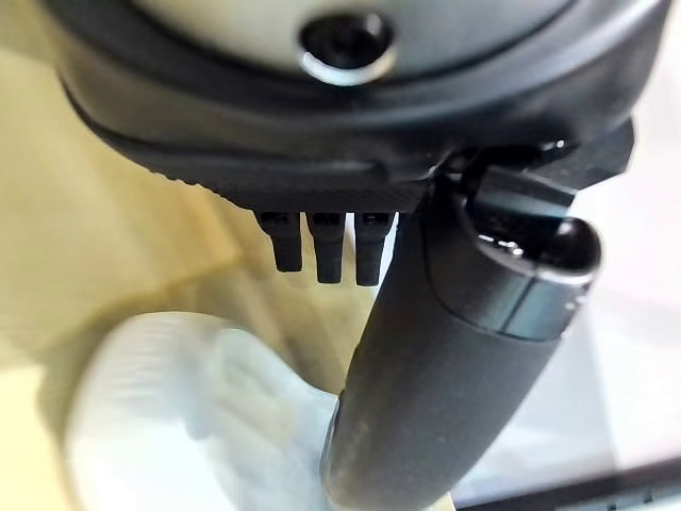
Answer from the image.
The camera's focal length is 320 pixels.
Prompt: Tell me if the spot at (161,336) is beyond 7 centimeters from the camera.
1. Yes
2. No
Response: 1. Yes

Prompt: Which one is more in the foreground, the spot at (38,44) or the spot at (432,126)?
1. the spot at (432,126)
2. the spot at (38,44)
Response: 1. the spot at (432,126)

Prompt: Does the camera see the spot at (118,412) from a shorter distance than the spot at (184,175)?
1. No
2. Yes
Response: 1. No

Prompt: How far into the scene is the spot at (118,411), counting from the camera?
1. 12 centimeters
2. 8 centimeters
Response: 1. 12 centimeters

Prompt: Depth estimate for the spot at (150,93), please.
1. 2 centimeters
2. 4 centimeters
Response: 2. 4 centimeters

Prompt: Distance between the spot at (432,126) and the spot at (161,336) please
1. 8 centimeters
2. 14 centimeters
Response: 2. 14 centimeters

